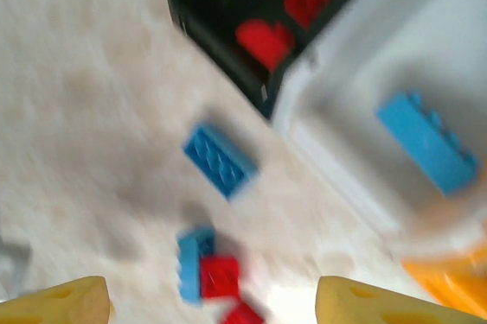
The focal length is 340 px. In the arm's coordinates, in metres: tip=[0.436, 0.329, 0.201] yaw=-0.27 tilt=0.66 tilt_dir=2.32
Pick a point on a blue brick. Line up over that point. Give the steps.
Blue brick: pixel (416, 126)
Going straight down, the gripper lands at: (339, 195)
Error right in the image ≈ 0.040 m
Error up in the image ≈ 0.044 m
Image right, in the arm's axes = (cos(yaw), sin(yaw)) = (cos(-0.27), sin(-0.27)) = (0.964, -0.267)
Image up, in the arm's axes = (-sin(yaw), cos(yaw)) = (0.267, 0.964)
Move = error right · image right + error up · image up = 0.040 · (0.964, -0.267) + 0.044 · (0.267, 0.964) = (0.050, 0.032) m
Target = tip + move = (0.436, 0.329) + (0.050, 0.032) = (0.486, 0.361) m
Distance to move = √(0.050² + 0.032²) = 0.059 m
Lined up to begin with (within 0.02 m)? 0.059 ≥ 0.02, so no
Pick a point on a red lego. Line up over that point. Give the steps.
Red lego: pixel (243, 322)
Going straight down, the gripper lands at: (339, 195)
Error right in the image ≈ -0.079 m
Error up in the image ≈ -0.126 m
Image right, in the arm's axes = (cos(yaw), sin(yaw)) = (cos(-0.27), sin(-0.27)) = (0.964, -0.267)
Image up, in the arm's axes = (-sin(yaw), cos(yaw)) = (0.267, 0.964)
Move = error right · image right + error up · image up = -0.079 · (0.964, -0.267) + (-0.126) · (0.267, 0.964) = (-0.110, -0.100) m
Target = tip + move = (0.436, 0.329) + (-0.110, -0.100) = (0.326, 0.229) m
Distance to move = √((-0.110)² + (-0.100)²) = 0.149 m
Lined up to begin with (within 0.02 m)? 0.149 ≥ 0.02, so no
